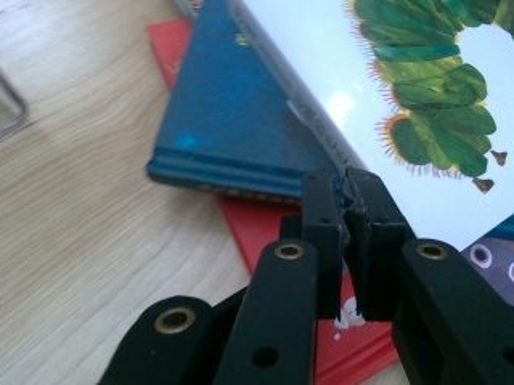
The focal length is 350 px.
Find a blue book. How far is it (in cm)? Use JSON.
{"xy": [228, 133], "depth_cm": 12.5}
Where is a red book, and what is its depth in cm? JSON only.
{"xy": [248, 226], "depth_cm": 13.0}
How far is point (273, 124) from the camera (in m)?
0.129
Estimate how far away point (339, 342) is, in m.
0.118
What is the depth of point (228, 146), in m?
0.122
